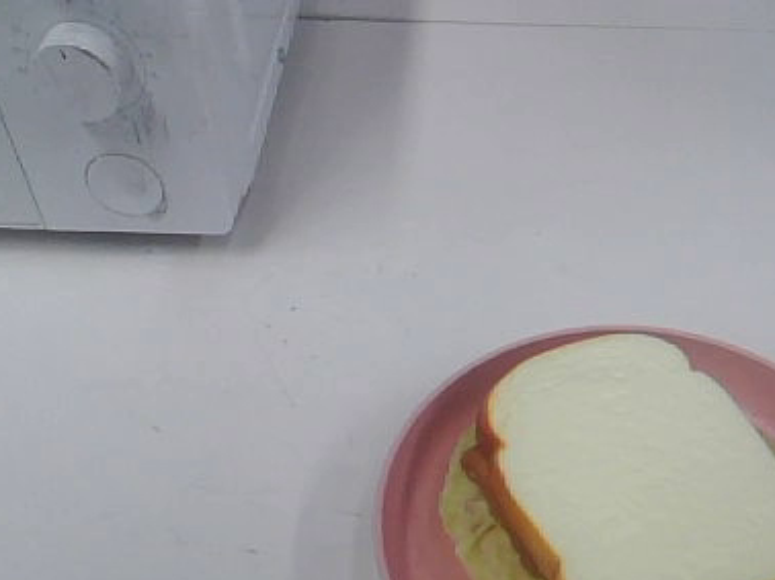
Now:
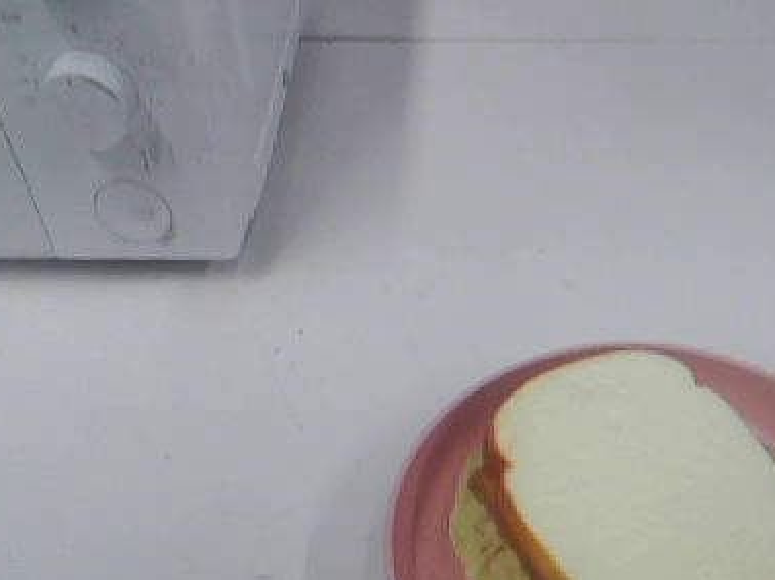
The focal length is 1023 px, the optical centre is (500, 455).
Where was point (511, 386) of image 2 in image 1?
[506, 366]
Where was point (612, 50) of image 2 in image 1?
[610, 34]
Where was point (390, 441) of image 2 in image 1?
[382, 420]
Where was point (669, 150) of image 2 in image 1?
[666, 135]
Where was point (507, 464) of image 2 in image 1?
[500, 443]
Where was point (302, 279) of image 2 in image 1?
[296, 257]
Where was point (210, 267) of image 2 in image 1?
[202, 241]
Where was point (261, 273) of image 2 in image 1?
[254, 250]
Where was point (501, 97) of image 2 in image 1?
[498, 79]
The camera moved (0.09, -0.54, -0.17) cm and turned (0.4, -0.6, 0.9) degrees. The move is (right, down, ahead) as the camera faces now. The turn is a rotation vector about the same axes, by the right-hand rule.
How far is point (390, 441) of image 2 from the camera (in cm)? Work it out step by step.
Match in image 1: (382, 420)
Lens distortion: small
Corrected for the turn = (382, 420) rotated by (-0.4, 0.6, -0.9) degrees = (392, 429)
Disparity in y = 429 - 441 = -12 px
Pixels from centre = 429 - 455 = -26 px
Depth = (focal length * move down - pixels from centre * move ahead) / disparity = (1023 * (-0.54) - (-26) * (-0.17)) / (-12) = (-552.42 - 4.42) / (-12) = -556.84 / (-12) = 46.4 cm
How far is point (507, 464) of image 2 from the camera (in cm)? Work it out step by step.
Match in image 1: (500, 443)
Lens distortion: small
Corrected for the turn = (500, 443) rotated by (-0.4, 0.6, -0.9) degrees = (511, 450)
Disparity in y = 450 - 464 = -14 px
Pixels from centre = 450 - 455 = -5 px
Depth = (focal length * move down - pixels from centre * move ahead) / disparity = (1023 * (-0.54) - (-5) * (-0.17)) / (-14) = (-552.42 - 0.85) / (-14) = -553.27 / (-14) = 39.5 cm
